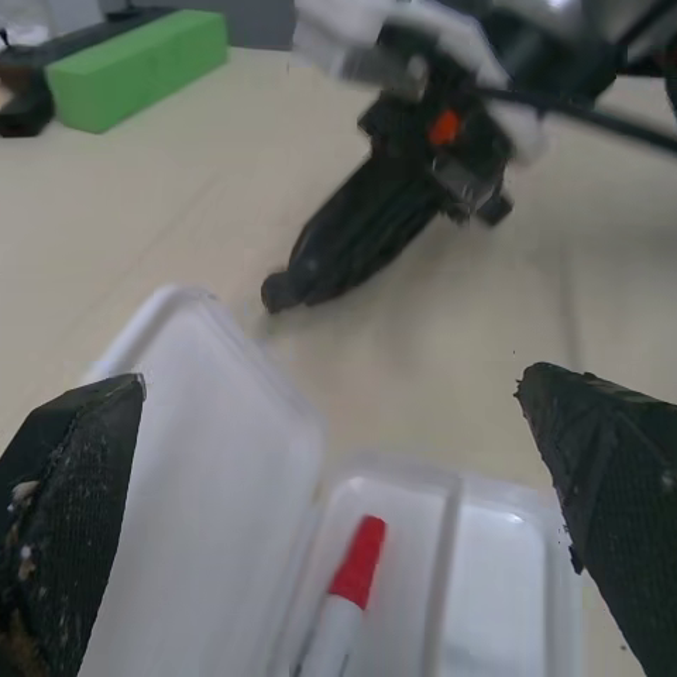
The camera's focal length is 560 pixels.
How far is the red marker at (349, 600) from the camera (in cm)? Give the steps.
True size ≈ 1.3 cm
Edge pixels: (327, 592), (365, 607)
Size in the image = sqrt((365 - 327)^2 + (607 - 592)^2) = 41 px
Depth = focal length * true size / size in the image = 560 * 1.3 / 41 = 17.8 cm
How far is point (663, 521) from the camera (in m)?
0.065
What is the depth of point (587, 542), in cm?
8.1
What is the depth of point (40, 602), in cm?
6.1
